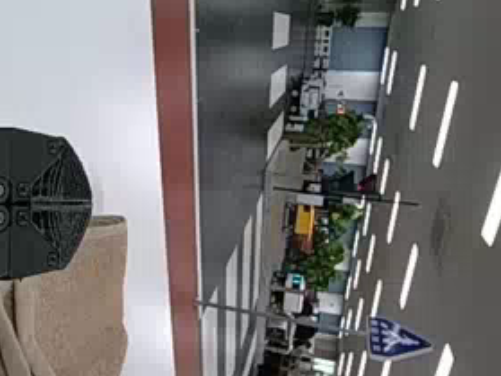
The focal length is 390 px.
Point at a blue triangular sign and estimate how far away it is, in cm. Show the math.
Location: (395, 344)
Edge pixels: (367, 339), (424, 339)
Size in pixels = 424 - 367 = 57 px
Real size ≈ 46.7 cm
Depth = focal length · real size / size in pixels = 390 · 46.7 / 57 = 319.5 cm
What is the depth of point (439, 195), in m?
5.704
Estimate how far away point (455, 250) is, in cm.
477.4
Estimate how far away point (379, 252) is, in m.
9.458
